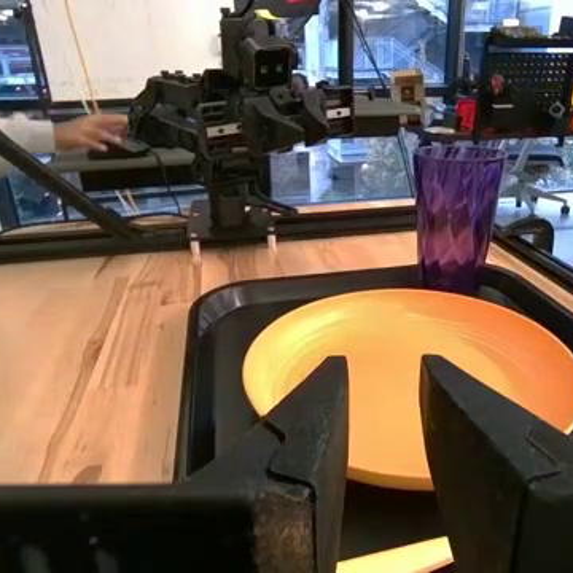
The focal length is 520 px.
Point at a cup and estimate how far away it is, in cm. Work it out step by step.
Location: (460, 172)
Endpoints: (417, 220), (492, 220)
Size in the image = 492 - 417 = 75 px
Real size ≈ 7.3 cm
Depth = focal length × real size / size in the image = 520 × 7.3 / 75 = 50.6 cm
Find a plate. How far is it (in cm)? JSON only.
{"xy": [379, 327], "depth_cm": 48.6}
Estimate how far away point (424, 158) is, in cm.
48.8
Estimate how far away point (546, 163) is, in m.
3.70
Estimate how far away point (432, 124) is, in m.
2.53
